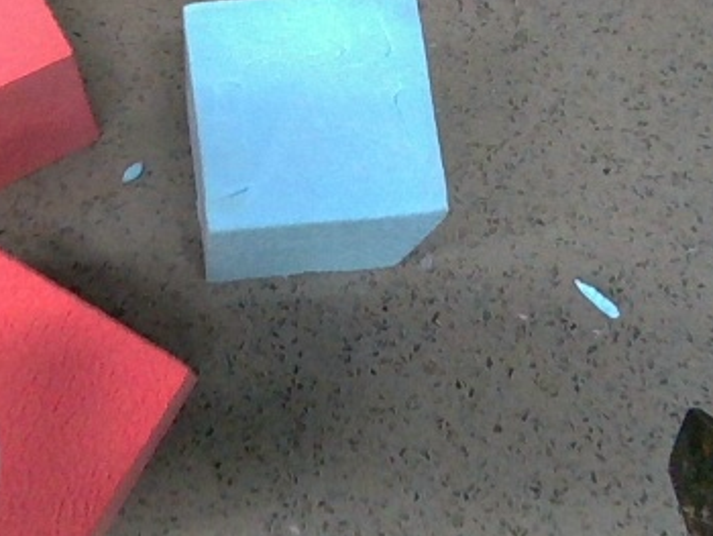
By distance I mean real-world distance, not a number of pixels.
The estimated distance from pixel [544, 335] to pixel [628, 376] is 3 centimeters.
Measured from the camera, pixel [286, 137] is 19 centimeters away.
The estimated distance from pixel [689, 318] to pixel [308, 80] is 15 centimeters.
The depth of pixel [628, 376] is 26 centimeters.
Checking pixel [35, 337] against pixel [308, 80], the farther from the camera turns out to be pixel [308, 80].
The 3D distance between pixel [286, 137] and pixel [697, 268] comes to 15 centimeters.
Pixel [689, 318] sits 27 centimeters from the camera.
